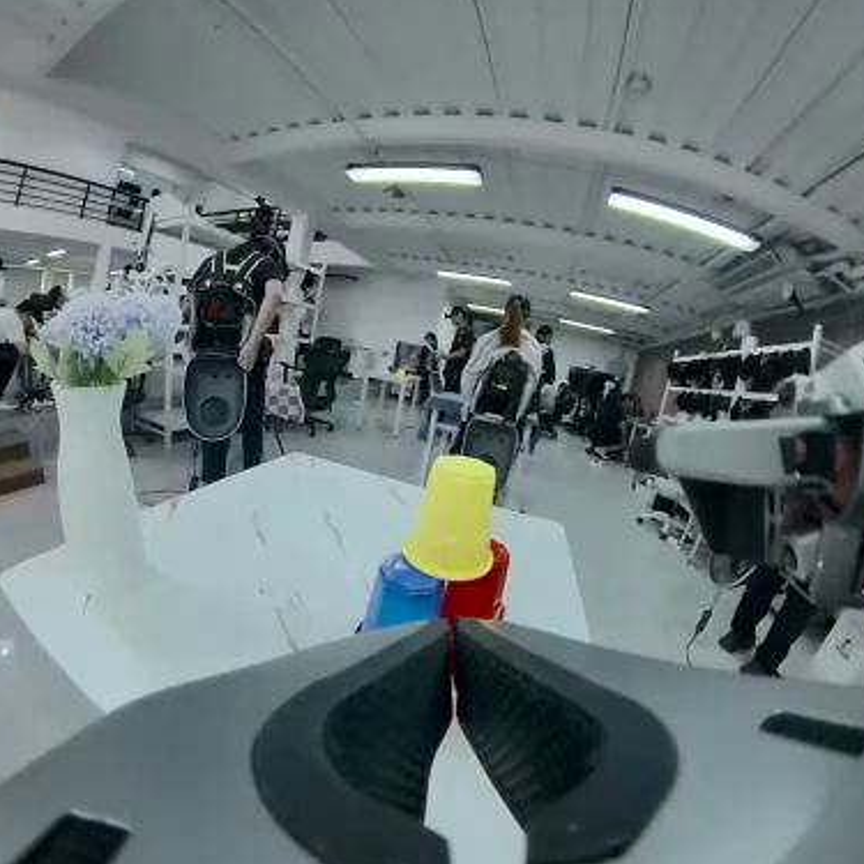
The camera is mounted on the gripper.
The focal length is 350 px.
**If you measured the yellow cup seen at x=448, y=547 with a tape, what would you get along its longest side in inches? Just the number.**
3.6

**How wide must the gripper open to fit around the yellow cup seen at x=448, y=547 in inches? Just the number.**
2.2

